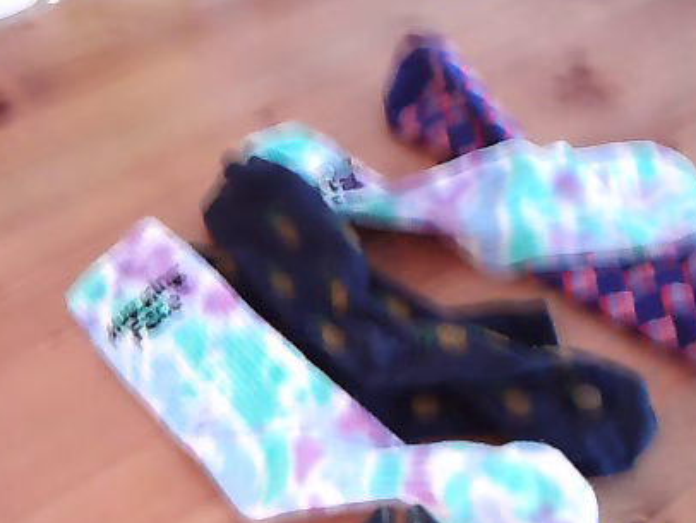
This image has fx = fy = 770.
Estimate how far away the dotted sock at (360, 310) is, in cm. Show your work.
Real size ≈ 25.8 cm
Edges: (206, 226), (635, 462)
Apparent size = √((635 - 206)² + (462 - 226)²) = 490 px
Distance from the camera = focal length · real size / apparent size = 770 · 25.8 / 490 = 40.5 cm
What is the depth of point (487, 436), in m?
0.394
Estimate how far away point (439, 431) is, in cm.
39.1
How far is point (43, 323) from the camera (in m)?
0.427
